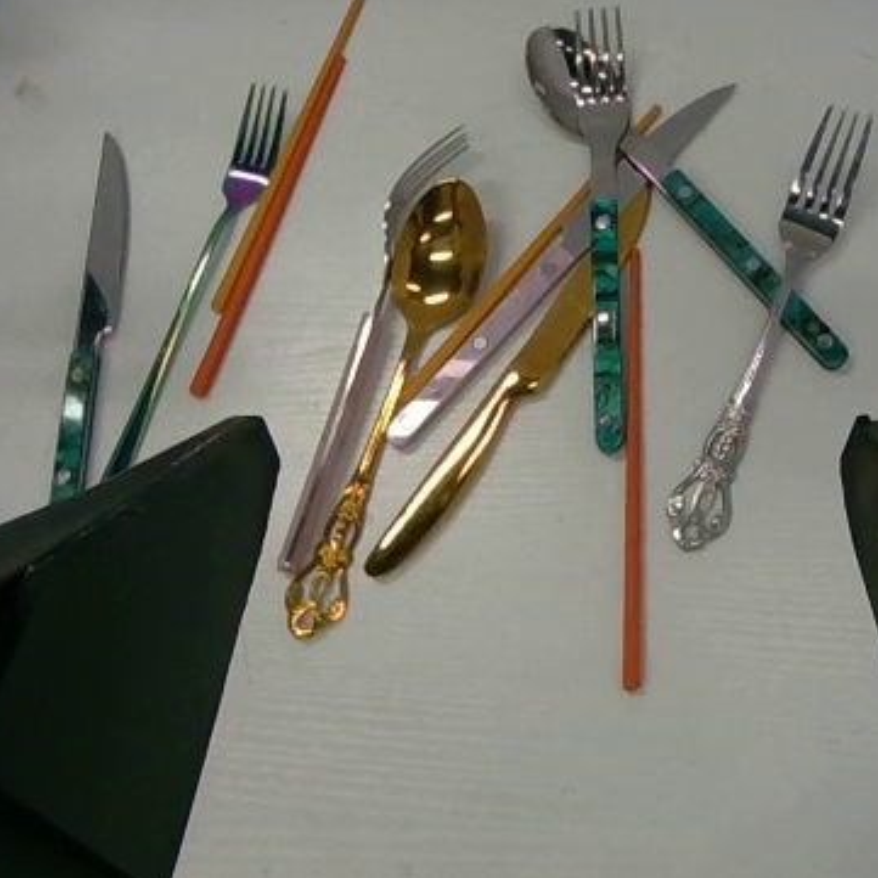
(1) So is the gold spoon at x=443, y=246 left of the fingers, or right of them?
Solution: The gold spoon at x=443, y=246? left.
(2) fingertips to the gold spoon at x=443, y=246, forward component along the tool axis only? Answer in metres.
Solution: The gold spoon at x=443, y=246: 0.21 metres.
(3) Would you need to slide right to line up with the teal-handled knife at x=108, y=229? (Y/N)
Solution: N
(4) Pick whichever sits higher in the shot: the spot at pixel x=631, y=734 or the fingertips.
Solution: The fingertips are higher in the shot.
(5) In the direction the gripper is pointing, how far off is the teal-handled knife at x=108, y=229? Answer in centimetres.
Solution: The teal-handled knife at x=108, y=229: 25 centimetres.
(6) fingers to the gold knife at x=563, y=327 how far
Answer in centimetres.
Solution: Close to 27 centimetres.
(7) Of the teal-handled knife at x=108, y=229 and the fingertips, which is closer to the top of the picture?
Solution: The teal-handled knife at x=108, y=229 is nearer the top of the picture than the fingertips.
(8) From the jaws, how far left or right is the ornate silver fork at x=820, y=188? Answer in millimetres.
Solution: 121 millimetres to the right, approximately.
